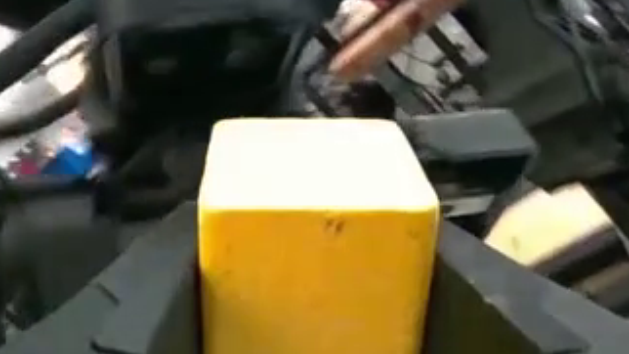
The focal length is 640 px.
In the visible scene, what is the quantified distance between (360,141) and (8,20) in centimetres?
14.4

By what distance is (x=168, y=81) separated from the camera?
0.491ft

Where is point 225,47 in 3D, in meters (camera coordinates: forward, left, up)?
(0.140, 0.020, 0.029)

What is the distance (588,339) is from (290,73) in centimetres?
11.0

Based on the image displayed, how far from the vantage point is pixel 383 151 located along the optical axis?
93 millimetres

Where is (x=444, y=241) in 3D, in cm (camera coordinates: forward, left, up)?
(8.9, -1.7, -0.8)

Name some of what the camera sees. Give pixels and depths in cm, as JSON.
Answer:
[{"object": "yellow block", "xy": [321, 227], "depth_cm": 7.8}]

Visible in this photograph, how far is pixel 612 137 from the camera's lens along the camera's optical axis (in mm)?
363

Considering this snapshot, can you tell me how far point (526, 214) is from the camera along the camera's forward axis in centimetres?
59.1

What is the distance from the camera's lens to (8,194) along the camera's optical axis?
0.497 ft

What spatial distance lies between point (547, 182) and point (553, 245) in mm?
152

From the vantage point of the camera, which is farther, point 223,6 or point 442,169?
point 442,169

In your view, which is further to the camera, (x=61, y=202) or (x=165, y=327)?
(x=61, y=202)

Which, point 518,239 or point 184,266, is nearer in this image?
point 184,266

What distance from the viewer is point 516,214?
0.600 meters

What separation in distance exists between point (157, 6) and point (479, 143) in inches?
3.88

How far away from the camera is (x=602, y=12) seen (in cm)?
161.6

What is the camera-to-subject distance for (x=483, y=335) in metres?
0.075
